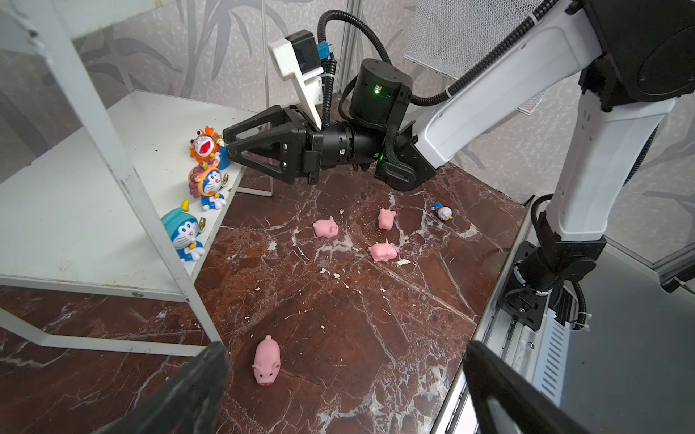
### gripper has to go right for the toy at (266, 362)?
No.

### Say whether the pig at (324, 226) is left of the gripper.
Yes.

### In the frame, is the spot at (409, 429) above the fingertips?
No.

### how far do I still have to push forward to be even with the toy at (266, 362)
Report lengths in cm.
13.1 centimeters.

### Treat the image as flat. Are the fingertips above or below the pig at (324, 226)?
Below.

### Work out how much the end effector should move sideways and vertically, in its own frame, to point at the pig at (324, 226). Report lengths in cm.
Left by 3.5 centimeters / down by 13.3 centimeters.

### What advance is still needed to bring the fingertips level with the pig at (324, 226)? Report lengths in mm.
337 millimeters.

